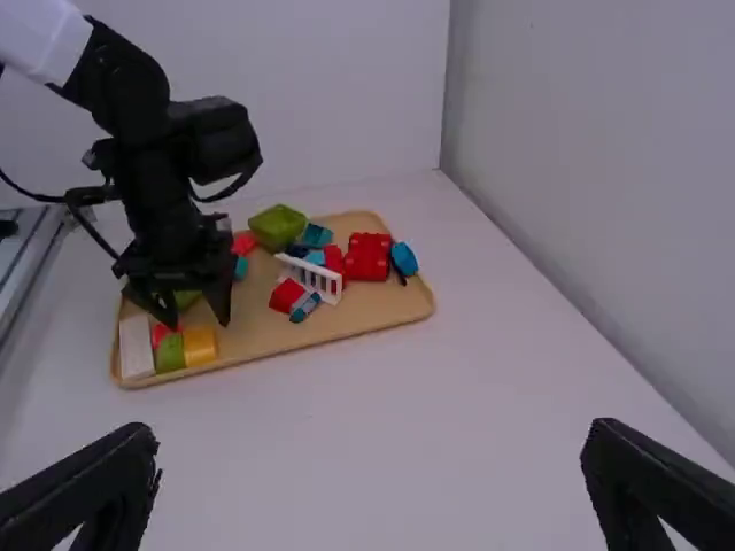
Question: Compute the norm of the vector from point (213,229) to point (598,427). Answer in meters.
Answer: 0.448 meters.

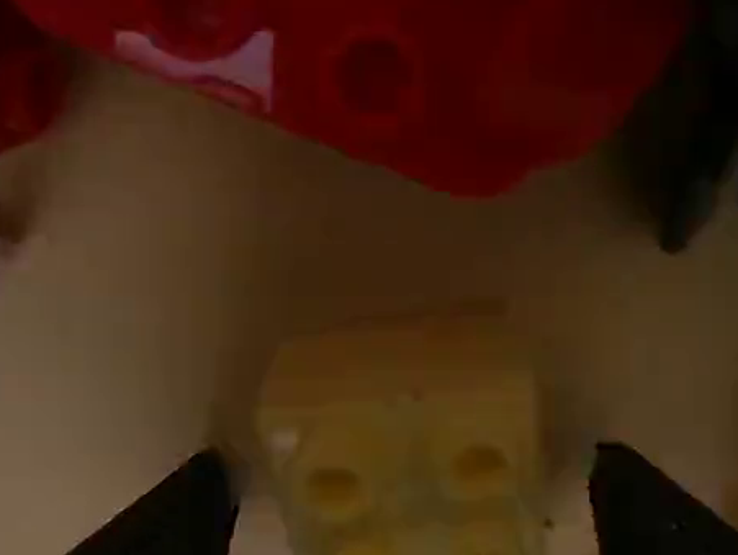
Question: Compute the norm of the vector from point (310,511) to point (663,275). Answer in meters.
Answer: 0.059 meters.

